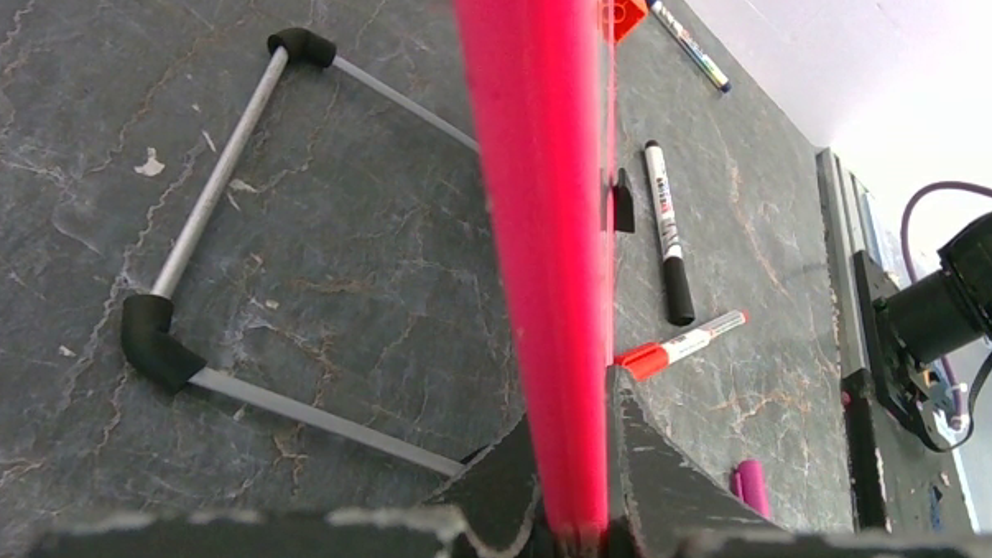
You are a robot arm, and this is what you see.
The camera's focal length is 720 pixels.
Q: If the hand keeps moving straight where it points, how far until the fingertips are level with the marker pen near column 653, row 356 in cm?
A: 10.2 cm.
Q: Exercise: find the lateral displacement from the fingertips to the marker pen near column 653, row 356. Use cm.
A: Right: 2.9 cm.
